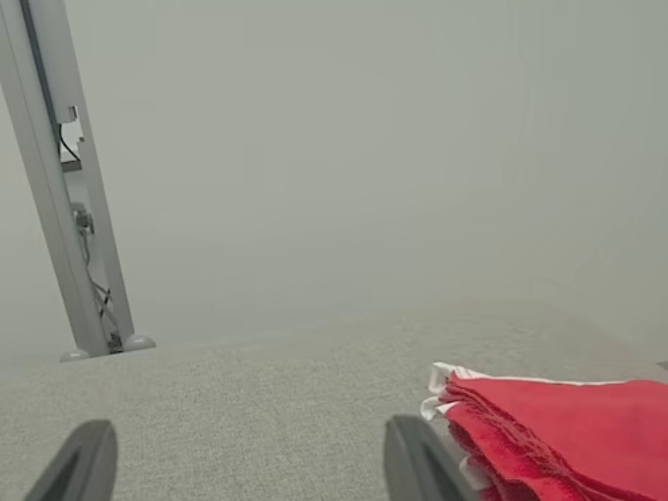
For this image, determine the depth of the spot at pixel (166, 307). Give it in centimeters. approximately 77.7 cm
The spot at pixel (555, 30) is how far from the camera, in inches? approximately 31.2 in
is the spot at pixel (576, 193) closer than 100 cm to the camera yes
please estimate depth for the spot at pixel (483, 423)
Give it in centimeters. approximately 27.0 cm
